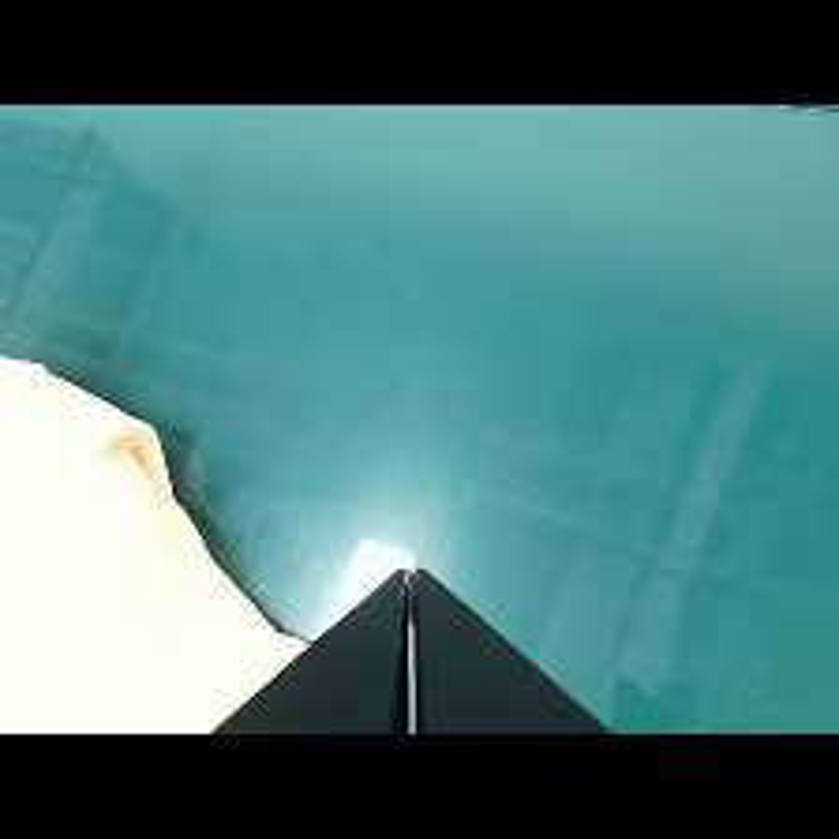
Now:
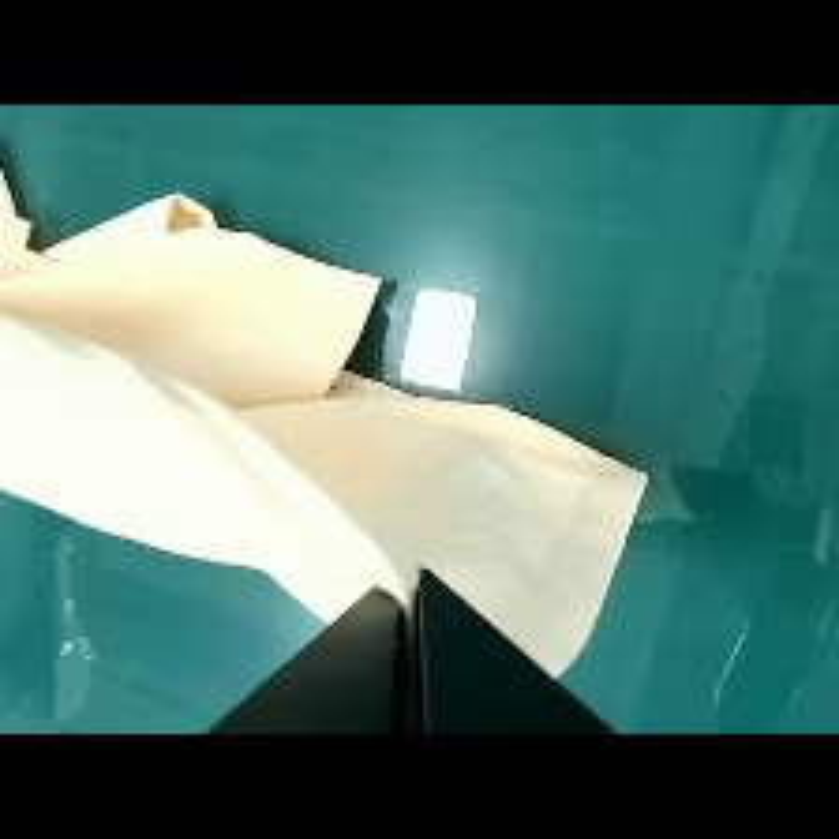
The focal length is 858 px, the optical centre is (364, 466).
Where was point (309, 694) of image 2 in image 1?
on the gripper
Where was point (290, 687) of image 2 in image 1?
on the gripper
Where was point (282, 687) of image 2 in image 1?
on the gripper
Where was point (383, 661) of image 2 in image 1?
on the gripper
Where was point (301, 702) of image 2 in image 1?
on the gripper
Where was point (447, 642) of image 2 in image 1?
on the gripper
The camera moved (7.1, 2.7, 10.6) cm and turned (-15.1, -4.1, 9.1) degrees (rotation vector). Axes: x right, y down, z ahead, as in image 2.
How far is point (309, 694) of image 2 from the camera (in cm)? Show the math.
Same point in image 1: it moves with the camera, so can't triangulate
Estimated depth ≈ 11.3 cm
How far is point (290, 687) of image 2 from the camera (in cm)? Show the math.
Same point in image 1: it moves with the camera, so can't triangulate
Estimated depth ≈ 11.5 cm
